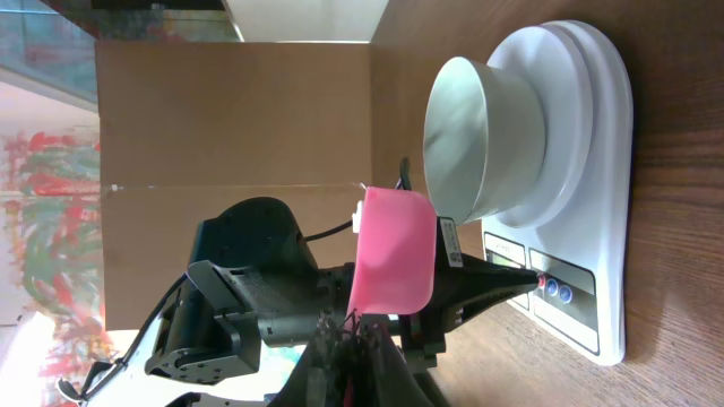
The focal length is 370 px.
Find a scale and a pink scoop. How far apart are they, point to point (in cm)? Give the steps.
Scale: pixel (557, 235), depth ≈ 24.9 cm
Pink scoop: pixel (398, 226), depth ≈ 11.0 cm
Difference in the image plane ≈ 12.4 cm
Depth difference = 24.9 - 11.0 = 13.9 cm
Total distance = √(difference in the image plane² + depth difference²) = √(12.4² + 13.9²) = 18.6 cm
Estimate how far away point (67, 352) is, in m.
2.304
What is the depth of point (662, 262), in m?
0.198
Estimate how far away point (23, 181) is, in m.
2.238
